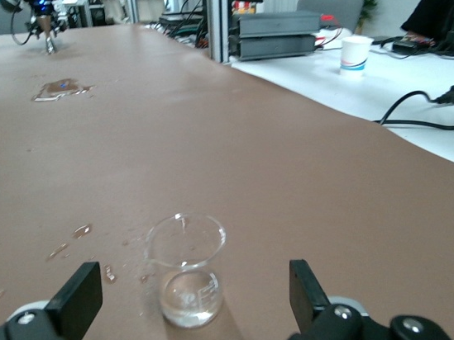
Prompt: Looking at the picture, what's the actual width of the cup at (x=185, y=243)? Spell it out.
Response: Five centimetres.

